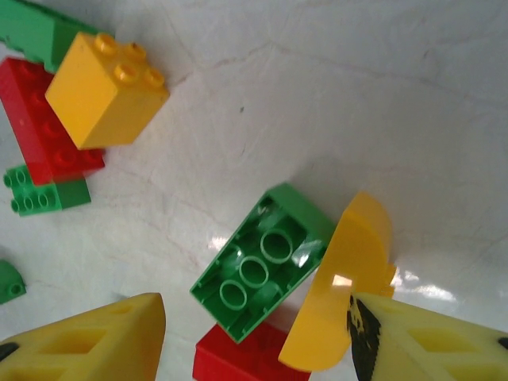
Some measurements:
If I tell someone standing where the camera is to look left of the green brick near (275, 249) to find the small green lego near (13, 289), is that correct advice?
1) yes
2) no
1
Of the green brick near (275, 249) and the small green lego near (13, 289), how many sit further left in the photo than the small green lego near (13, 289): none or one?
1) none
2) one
1
